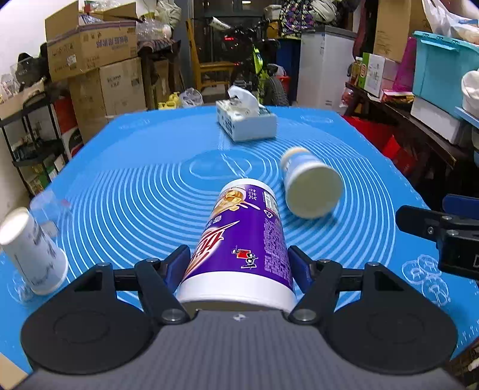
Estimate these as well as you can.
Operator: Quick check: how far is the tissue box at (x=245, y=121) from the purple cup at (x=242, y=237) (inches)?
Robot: Best guess: 12.3 inches.
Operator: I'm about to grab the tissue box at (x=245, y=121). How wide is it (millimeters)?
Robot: Around 85 millimeters across.
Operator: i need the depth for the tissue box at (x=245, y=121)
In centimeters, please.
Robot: Roughly 39.0 centimeters.
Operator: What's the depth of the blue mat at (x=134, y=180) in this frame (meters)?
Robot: Depth: 0.320 meters.
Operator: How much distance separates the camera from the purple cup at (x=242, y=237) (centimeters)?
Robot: Roughly 12.2 centimeters.
